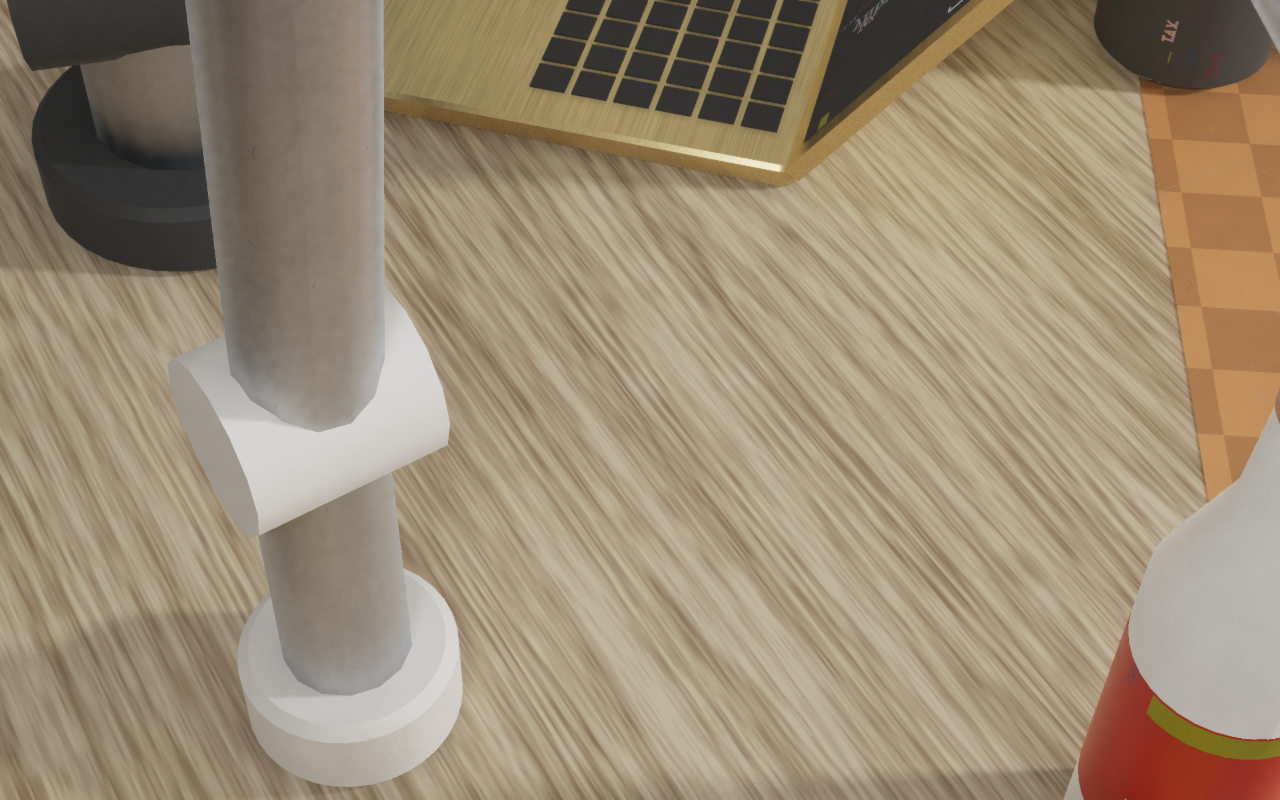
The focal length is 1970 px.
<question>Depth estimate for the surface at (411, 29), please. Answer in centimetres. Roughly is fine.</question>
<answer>89 centimeters</answer>
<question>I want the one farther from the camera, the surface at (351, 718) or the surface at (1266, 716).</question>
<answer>the surface at (351, 718)</answer>
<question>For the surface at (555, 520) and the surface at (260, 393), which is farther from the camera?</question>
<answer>the surface at (555, 520)</answer>
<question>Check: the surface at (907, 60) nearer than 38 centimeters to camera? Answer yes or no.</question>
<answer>no</answer>
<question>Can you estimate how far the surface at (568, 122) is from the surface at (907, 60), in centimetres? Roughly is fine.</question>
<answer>15 centimeters</answer>
